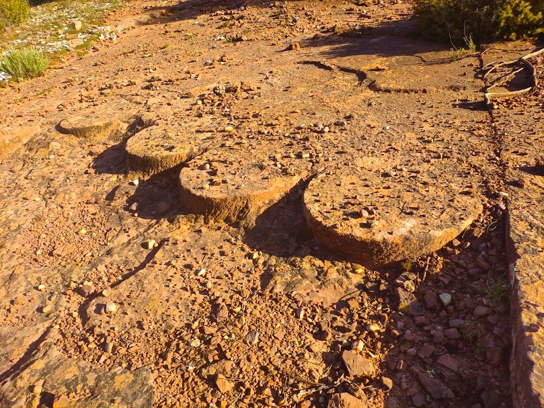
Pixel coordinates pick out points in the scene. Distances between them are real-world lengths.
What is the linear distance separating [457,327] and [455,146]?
4.92 feet

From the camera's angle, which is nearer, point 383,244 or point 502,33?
point 383,244

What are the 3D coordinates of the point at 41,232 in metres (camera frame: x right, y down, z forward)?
(-1.80, 0.23, 3.22)

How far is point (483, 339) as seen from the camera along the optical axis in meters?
1.88

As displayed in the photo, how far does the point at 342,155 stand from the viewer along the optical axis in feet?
9.93

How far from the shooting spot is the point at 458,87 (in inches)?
150

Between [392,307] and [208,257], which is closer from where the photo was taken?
[392,307]

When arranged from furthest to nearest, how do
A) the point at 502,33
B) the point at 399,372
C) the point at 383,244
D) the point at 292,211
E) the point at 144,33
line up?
the point at 144,33 → the point at 502,33 → the point at 292,211 → the point at 383,244 → the point at 399,372

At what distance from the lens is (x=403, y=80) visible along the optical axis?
412 cm

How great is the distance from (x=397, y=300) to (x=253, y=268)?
2.79 ft

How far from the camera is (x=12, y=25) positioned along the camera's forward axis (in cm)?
877

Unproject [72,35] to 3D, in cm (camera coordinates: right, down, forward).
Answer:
(-383, -323, 791)

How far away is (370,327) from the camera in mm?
2070

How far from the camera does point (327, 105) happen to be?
12.6 ft

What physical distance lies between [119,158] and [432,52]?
142 inches

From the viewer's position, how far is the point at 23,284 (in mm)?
2750

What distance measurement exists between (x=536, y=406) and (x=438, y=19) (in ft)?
14.8

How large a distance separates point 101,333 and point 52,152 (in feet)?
8.38

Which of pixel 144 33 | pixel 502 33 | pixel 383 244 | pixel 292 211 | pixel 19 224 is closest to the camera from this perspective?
pixel 383 244

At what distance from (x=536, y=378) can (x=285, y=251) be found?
1.41 m

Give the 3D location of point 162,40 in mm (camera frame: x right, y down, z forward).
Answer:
(-1870, -2788, 7035)

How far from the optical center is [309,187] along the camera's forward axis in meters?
2.71
